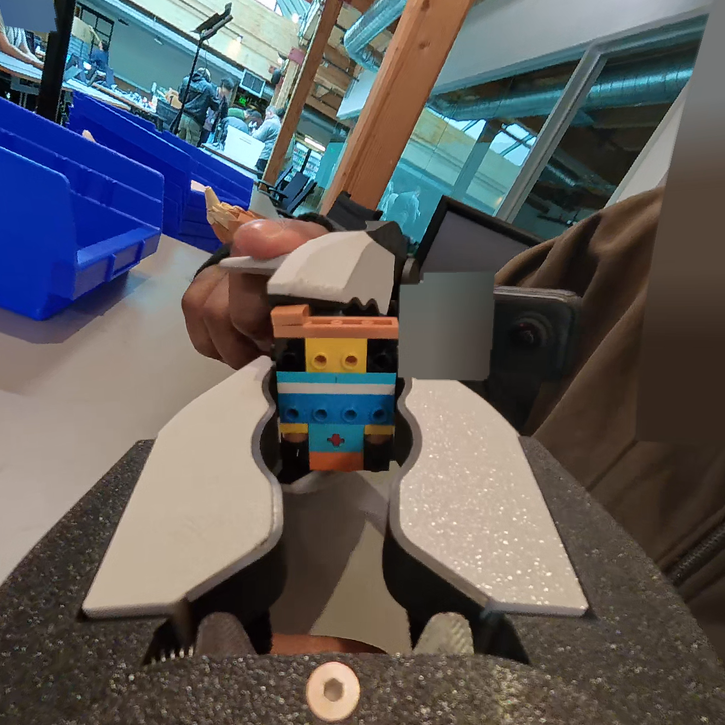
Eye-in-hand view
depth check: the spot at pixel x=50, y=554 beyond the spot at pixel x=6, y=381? Nope
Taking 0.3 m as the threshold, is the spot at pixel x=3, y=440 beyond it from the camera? Nope
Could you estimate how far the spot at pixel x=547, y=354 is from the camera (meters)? About 0.222 m
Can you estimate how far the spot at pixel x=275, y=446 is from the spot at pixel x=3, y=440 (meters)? About 0.176 m
